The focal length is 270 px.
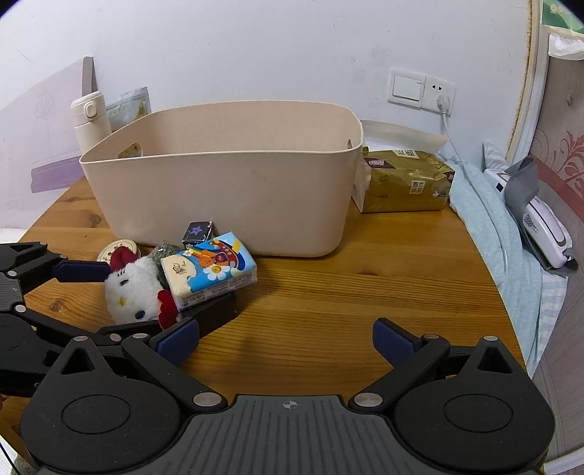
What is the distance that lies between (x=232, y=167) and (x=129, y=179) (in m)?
0.10

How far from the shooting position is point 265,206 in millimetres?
220

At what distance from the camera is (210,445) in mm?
42

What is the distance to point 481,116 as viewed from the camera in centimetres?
50.6

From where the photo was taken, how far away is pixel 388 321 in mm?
124

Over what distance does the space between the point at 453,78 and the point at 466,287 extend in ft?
1.80

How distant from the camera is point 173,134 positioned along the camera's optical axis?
0.37m

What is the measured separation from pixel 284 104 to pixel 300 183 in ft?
0.66

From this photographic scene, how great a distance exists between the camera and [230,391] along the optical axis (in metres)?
0.18

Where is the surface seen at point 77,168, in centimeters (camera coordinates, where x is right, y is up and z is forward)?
(-61.1, 25.9, 58.9)

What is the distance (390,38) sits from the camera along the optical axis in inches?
16.89

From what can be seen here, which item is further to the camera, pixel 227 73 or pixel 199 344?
pixel 227 73

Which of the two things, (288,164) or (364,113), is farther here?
(364,113)

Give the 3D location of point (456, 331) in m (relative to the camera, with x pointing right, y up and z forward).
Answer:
(0.153, -0.067, 0.208)

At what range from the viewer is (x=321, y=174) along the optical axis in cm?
19.6

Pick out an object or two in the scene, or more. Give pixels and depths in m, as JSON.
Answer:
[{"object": "gold packet", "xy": [405, 183], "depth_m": 0.302}, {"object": "toy", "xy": [133, 292], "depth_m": 0.178}, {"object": "light blue cloth", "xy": [485, 219], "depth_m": 0.337}]

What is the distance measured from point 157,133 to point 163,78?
0.34 m

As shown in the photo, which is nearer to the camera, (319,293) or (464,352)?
(464,352)
